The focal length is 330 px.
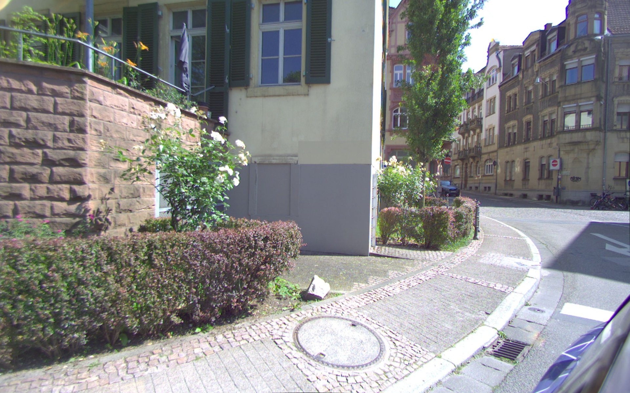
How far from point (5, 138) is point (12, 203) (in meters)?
0.65

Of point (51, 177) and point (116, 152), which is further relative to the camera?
point (116, 152)

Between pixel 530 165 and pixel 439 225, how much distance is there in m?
30.2

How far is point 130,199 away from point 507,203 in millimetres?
25770

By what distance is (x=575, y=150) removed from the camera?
2478 centimetres

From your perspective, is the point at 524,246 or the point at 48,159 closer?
the point at 48,159

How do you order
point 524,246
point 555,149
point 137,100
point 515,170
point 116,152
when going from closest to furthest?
point 116,152 → point 137,100 → point 524,246 → point 555,149 → point 515,170

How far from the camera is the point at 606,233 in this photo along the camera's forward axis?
10.8 metres

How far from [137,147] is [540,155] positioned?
110 ft

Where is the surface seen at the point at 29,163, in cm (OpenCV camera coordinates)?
(-296, -30, 343)

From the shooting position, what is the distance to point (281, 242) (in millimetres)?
6621

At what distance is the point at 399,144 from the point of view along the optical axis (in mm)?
27009

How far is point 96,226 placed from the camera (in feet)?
12.4

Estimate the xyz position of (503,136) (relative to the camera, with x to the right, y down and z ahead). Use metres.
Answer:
(20.85, -5.88, 35.24)

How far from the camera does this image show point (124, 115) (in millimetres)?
4149

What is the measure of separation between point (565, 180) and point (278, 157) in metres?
28.2

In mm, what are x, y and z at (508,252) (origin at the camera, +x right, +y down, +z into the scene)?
(4166, 1222, 6855)

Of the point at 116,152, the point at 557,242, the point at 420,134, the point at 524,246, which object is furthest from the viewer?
the point at 420,134

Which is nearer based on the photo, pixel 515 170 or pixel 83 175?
pixel 83 175

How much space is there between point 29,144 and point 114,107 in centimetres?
96

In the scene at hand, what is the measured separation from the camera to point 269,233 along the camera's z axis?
21.8 feet

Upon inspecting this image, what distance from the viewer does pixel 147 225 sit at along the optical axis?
4.44 m

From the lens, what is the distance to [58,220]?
3541 mm
